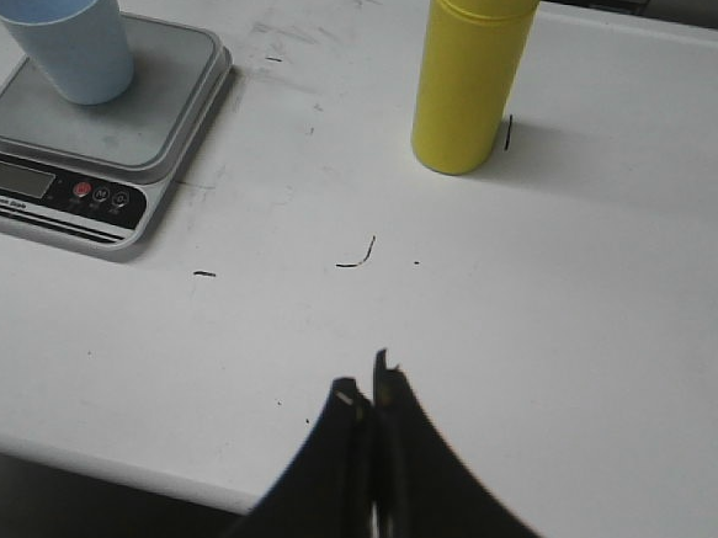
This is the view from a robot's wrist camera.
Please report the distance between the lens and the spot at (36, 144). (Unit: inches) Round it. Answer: Approximately 17 in
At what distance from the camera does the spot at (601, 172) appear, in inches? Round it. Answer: Approximately 18 in
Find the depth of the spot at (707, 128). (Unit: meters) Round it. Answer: Approximately 0.49 m
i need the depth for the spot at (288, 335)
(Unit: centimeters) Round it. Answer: Approximately 40 cm
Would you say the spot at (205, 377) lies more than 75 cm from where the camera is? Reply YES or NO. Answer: NO
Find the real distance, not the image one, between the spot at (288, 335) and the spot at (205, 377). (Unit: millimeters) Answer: Approximately 59 mm
